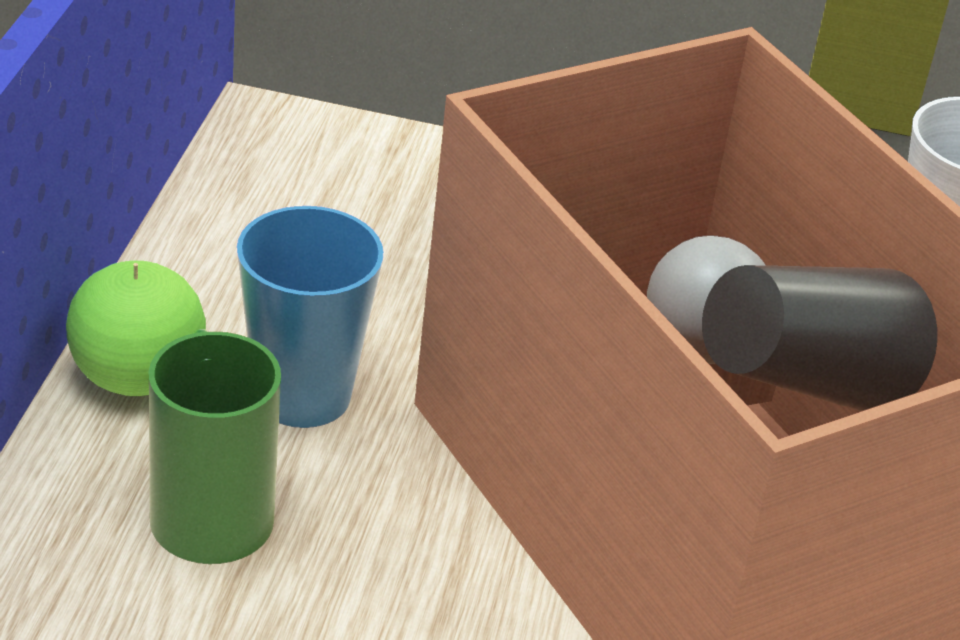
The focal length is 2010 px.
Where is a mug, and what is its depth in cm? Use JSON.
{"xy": [213, 453], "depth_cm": 103.9}
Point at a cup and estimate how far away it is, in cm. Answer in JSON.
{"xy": [823, 331], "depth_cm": 96.8}
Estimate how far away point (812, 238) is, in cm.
114.3
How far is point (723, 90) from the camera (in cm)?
116.6
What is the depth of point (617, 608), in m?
1.041
